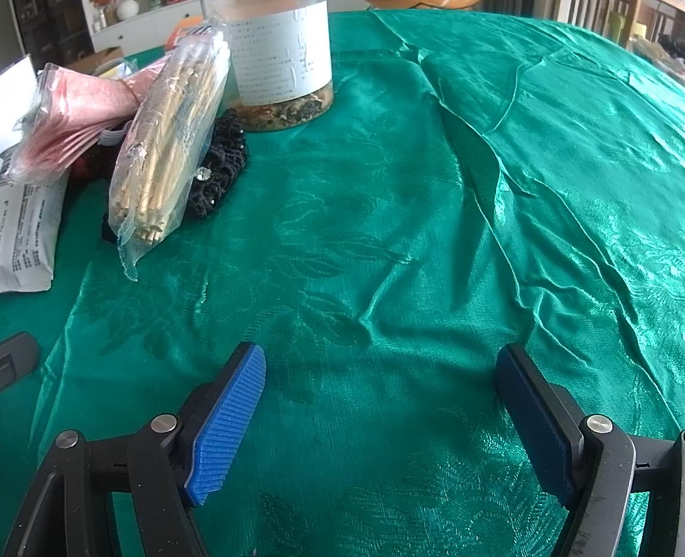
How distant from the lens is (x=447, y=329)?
0.413ft

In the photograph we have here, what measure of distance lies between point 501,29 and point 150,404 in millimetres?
563

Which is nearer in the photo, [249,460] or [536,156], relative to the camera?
[249,460]

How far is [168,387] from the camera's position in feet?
0.39

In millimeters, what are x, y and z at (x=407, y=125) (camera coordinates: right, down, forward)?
(40, -96, 216)

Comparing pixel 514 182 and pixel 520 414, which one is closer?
pixel 520 414

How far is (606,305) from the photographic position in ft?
0.40

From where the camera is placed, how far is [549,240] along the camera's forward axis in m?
0.15

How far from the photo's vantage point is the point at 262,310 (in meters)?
0.14

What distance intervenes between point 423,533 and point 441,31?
0.49m

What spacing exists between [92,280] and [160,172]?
7.3 cm

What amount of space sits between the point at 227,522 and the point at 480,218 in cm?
15.6

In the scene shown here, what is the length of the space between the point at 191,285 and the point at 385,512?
116 millimetres

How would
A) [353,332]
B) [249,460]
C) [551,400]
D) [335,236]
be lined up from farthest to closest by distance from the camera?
[335,236]
[353,332]
[249,460]
[551,400]

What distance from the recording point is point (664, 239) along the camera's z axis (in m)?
0.14

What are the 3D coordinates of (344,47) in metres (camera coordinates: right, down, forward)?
(-0.002, -0.240, 0.332)

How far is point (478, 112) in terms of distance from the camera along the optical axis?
0.731 ft

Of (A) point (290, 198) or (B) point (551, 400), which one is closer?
(B) point (551, 400)

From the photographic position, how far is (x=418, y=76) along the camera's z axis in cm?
26.5

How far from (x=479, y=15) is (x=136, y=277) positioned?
0.61m

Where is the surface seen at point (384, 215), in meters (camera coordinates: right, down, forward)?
(0.019, -0.029, 0.165)

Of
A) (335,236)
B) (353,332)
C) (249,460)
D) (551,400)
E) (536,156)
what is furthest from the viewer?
(536,156)

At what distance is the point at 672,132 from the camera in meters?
0.21
